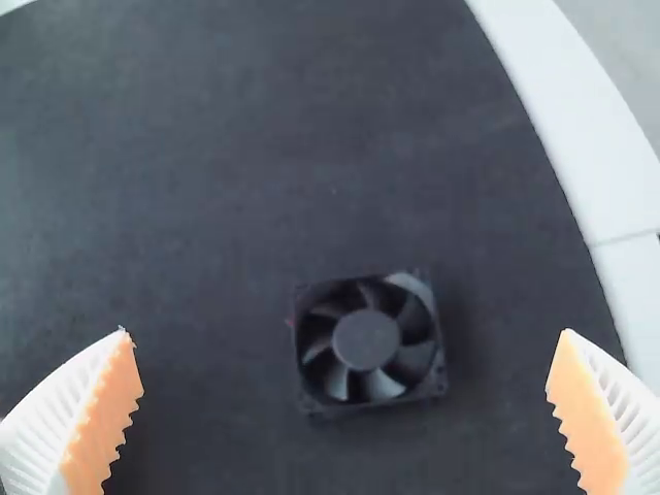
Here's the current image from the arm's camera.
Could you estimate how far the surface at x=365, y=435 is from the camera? 35.9 cm
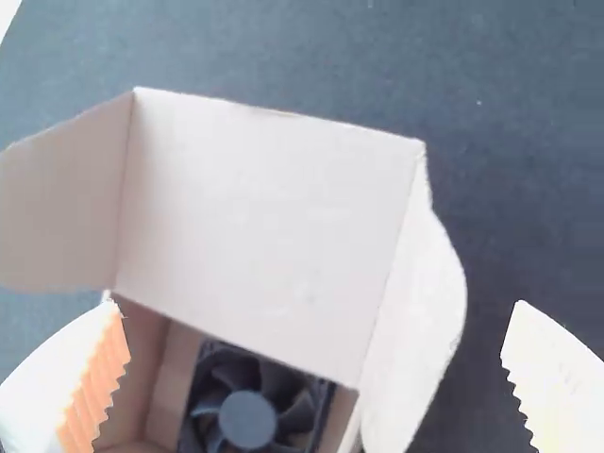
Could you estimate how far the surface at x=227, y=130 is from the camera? 24.1 cm
